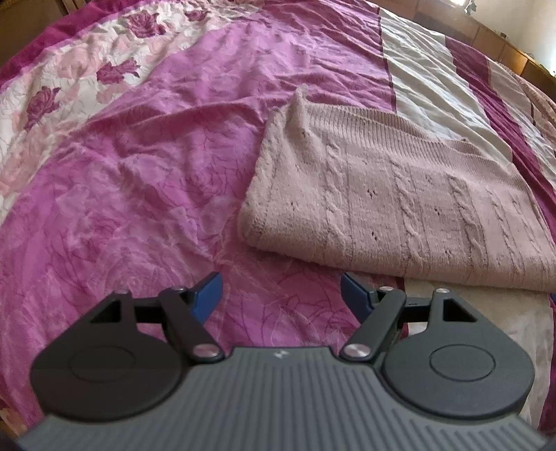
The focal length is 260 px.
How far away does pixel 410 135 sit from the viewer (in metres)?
0.324

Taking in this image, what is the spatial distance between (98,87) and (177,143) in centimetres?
23.0

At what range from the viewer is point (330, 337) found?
0.558ft

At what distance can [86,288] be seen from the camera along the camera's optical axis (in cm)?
15.8

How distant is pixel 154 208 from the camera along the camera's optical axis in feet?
0.685

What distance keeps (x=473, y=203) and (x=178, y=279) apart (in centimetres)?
32.1

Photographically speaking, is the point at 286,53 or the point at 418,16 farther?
the point at 418,16

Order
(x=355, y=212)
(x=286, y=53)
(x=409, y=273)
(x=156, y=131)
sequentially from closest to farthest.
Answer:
(x=409, y=273) < (x=355, y=212) < (x=156, y=131) < (x=286, y=53)

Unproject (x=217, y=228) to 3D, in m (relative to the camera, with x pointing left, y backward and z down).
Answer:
(0.051, -0.202, 0.012)

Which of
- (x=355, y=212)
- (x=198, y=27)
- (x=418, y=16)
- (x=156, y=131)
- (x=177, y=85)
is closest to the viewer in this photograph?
(x=355, y=212)

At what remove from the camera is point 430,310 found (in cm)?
7.4

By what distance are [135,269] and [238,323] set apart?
0.298 feet

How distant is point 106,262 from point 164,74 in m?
0.321

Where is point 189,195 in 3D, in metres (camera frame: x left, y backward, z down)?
(0.083, -0.221, -0.016)

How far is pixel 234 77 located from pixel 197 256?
0.301 m

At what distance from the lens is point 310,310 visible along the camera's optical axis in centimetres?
17.9

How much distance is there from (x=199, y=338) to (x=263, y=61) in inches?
17.04

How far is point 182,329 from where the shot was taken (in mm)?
68

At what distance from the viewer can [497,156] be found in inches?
14.10

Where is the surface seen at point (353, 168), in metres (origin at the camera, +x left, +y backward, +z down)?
(-0.075, -0.258, -0.047)

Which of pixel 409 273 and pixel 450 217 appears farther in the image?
pixel 450 217

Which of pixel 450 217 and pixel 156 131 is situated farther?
pixel 156 131

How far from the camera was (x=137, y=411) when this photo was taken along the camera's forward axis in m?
0.034
